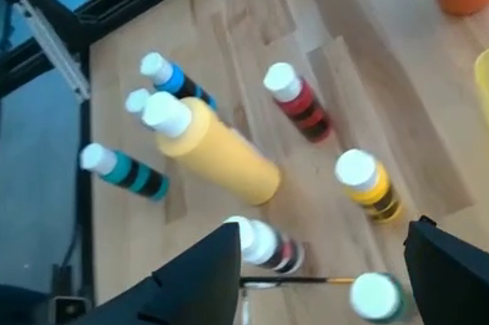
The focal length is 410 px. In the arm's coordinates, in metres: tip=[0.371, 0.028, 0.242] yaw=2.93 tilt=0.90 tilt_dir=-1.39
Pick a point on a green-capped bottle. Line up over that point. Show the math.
Green-capped bottle: pixel (376, 298)
Where the gripper would land: (442, 318)
Error right in the picture ≈ -0.027 m
Error up in the picture ≈ 0.005 m
Picture right, in the arm's axes = (cos(yaw), sin(yaw)) = (cos(2.93), sin(2.93)) = (-0.978, 0.210)
Picture up, in the arm's axes = (-sin(yaw), cos(yaw)) = (-0.210, -0.978)
Move = error right × picture right + error up × picture up = -0.027 × (-0.978, 0.210) + 0.005 × (-0.210, -0.978) = (0.025, -0.011) m
Target = tip + move = (0.371, 0.028) + (0.025, -0.011) = (0.396, 0.017) m
Length of the move = √(0.025² + (-0.011)²) = 0.027 m
Lined up before moving (within 0.02 m)? 0.027 ≥ 0.02, so no
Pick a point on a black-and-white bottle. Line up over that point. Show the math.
Black-and-white bottle: pixel (262, 243)
Where the gripper would land: (442, 318)
Error right in the picture ≈ -0.114 m
Error up in the picture ≈ 0.051 m
Picture right, in the arm's axes = (cos(yaw), sin(yaw)) = (cos(2.93), sin(2.93)) = (-0.978, 0.210)
Picture up, in the arm's axes = (-sin(yaw), cos(yaw)) = (-0.210, -0.978)
Move = error right × picture right + error up × picture up = -0.114 × (-0.978, 0.210) + 0.051 × (-0.210, -0.978) = (0.101, -0.074) m
Target = tip + move = (0.371, 0.028) + (0.101, -0.074) = (0.472, -0.046) m
Length of the move = √(0.101² + (-0.074)²) = 0.125 m
Lined up before moving (within 0.02 m)? 0.125 ≥ 0.02, so no
